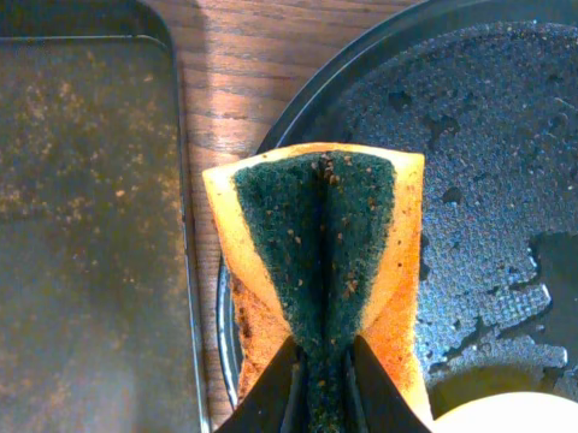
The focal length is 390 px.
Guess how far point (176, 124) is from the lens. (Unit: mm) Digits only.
216

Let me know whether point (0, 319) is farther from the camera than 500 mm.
No.

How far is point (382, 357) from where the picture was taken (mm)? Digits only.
91

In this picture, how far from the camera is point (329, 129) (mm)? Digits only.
215

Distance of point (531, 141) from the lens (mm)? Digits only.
218

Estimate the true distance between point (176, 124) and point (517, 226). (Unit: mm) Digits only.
205

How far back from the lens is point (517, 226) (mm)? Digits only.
223

